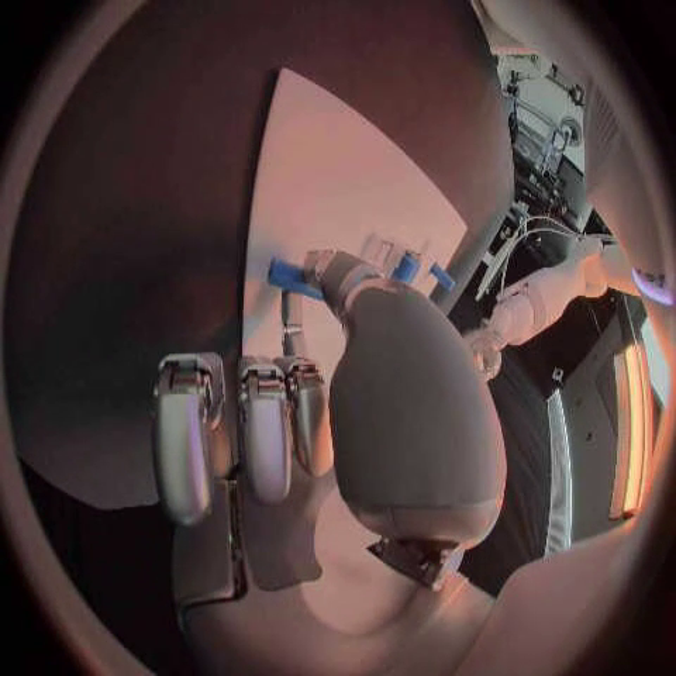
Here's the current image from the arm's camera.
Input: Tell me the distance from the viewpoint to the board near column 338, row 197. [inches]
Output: 4.9 inches.
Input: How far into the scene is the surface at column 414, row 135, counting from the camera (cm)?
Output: 12.2 centimeters.
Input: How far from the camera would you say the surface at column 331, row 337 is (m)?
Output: 0.234 meters.
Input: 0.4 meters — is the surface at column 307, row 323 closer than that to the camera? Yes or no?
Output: Yes.
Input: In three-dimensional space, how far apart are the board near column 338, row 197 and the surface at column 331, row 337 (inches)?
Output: 5.4 inches.
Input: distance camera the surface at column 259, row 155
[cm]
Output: 7.8 centimeters.
